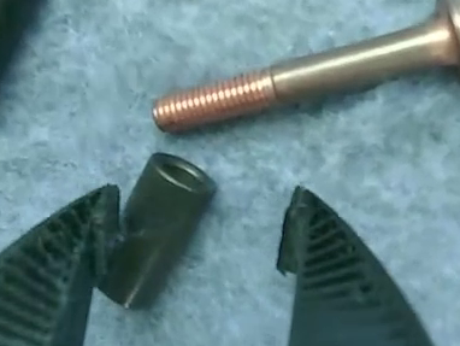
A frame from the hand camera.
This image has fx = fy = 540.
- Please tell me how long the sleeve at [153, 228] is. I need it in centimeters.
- 3.7 centimeters
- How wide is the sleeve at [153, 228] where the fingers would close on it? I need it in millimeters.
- 16 millimeters
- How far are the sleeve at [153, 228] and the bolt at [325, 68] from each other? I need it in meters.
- 0.052 meters
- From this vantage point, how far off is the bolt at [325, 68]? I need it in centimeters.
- 11.6 centimeters
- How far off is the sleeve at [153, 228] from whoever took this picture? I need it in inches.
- 4.8 inches
